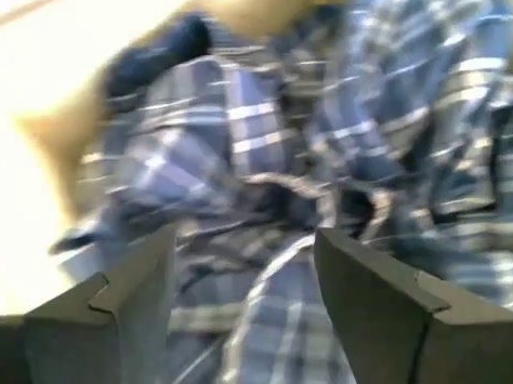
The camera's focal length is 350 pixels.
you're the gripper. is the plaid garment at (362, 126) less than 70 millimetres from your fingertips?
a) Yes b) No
b)
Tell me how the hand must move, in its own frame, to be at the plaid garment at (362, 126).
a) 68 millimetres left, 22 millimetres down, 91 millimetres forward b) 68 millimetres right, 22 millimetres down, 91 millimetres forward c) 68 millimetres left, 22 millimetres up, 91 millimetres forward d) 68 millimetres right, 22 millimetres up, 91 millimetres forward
d)
